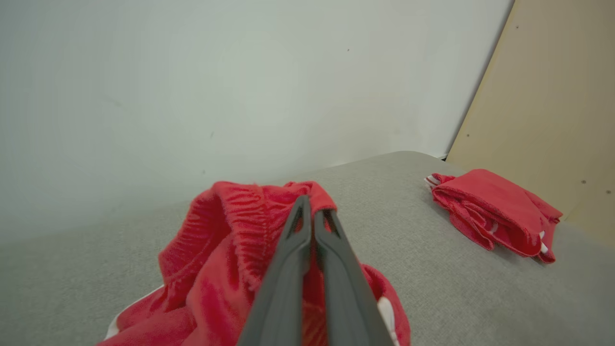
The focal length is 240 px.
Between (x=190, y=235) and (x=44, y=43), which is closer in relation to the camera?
(x=190, y=235)

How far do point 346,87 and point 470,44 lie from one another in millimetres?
528

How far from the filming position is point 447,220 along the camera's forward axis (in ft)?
1.127

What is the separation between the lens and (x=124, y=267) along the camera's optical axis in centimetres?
23.0

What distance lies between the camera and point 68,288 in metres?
0.204

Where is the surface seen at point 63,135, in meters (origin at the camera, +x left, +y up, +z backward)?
(0.414, 0.056, -0.387)

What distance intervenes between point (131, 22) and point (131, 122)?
0.173 m

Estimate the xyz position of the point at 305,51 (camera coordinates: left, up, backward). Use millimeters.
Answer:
(0, 298, -599)

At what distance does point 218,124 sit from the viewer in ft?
1.797

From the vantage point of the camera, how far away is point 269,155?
0.679 meters

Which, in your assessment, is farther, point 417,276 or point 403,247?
point 403,247

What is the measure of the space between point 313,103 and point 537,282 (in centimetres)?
58.9

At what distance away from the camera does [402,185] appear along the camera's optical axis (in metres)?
0.430

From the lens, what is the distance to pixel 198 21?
1.431 ft

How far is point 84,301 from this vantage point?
19.4 cm

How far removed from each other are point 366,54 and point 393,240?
1.705 feet

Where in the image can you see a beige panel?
[553,95]

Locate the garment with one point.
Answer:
(226, 250)

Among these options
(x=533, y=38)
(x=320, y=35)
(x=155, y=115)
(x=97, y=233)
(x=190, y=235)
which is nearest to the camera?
(x=190, y=235)
